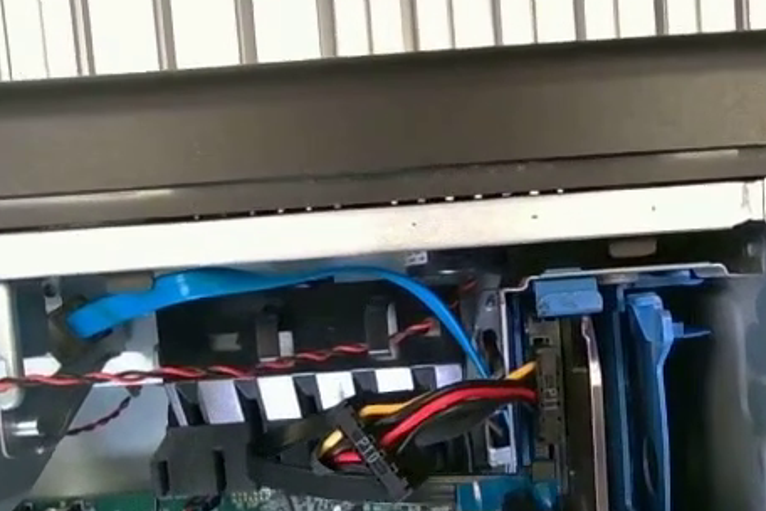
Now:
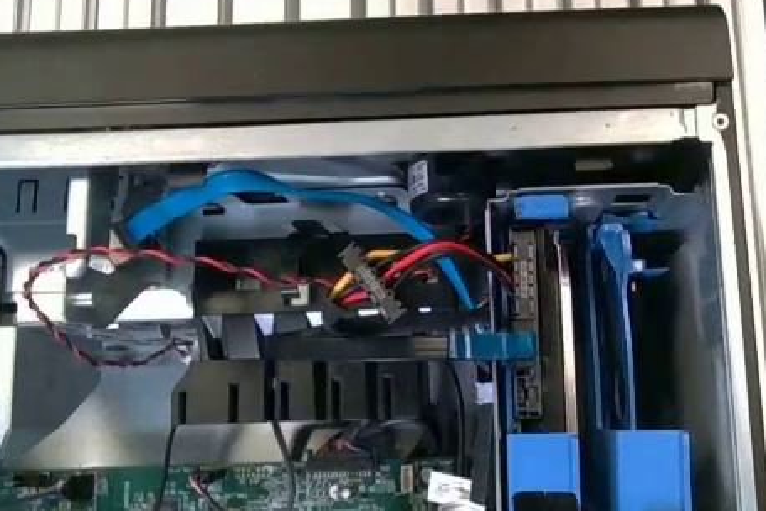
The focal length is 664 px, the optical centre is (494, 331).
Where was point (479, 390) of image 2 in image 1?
[492, 452]
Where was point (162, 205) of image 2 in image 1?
[105, 305]
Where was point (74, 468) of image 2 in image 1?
[59, 497]
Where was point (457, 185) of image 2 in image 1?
[464, 261]
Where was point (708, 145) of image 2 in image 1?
out of view
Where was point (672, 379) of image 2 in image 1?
[706, 441]
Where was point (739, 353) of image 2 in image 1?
out of view
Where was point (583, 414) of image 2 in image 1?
[611, 497]
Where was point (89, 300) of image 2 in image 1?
[33, 427]
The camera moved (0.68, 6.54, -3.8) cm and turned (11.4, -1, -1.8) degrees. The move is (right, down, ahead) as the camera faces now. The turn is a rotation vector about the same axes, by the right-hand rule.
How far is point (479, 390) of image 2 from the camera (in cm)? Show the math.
Same point in image 1: (492, 452)
Lens distortion: small
Corrected for the turn = (492, 452) rotated by (-11.4, 1, 1.8) degrees = (498, 596)
Disparity in y = 596 - 390 = 206 px
Pixels from centre = 596 - 331 = 265 px
Depth = (focal length * move down - pixels from centre * move ahead) / disparity = (664 * 6.54 - 265 * (-3.8)) / 206 = (4342.56 - (-1007)) / 206 = 5349.56 / 206 = 26.0 cm
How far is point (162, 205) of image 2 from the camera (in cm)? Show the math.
Same point in image 1: (105, 305)
Lens distortion: small
Corrected for the turn = (105, 305) rotated by (-11.4, 1, 1.8) degrees = (115, 425)
Disparity in y = 425 - 205 = 220 px
Pixels from centre = 425 - 331 = 94 px
Depth = (focal length * move down - pixels from centre * move ahead) / disparity = (664 * 6.54 - 94 * (-3.8)) / 220 = (4342.56 - (-357.2)) / 220 = 4699.76 / 220 = 21.4 cm
